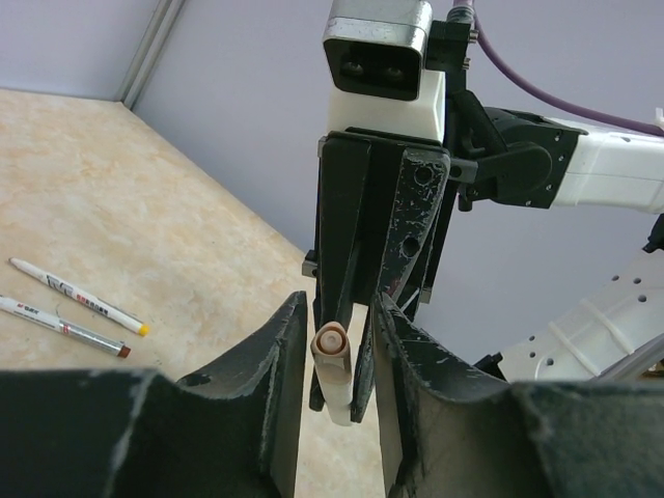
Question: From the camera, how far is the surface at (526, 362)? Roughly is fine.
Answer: About 42 cm.

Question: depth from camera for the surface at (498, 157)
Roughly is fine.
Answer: Maybe 26 cm.

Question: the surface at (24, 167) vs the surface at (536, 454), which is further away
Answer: I think the surface at (24, 167).

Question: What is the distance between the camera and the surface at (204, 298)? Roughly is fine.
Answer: Around 47 cm.

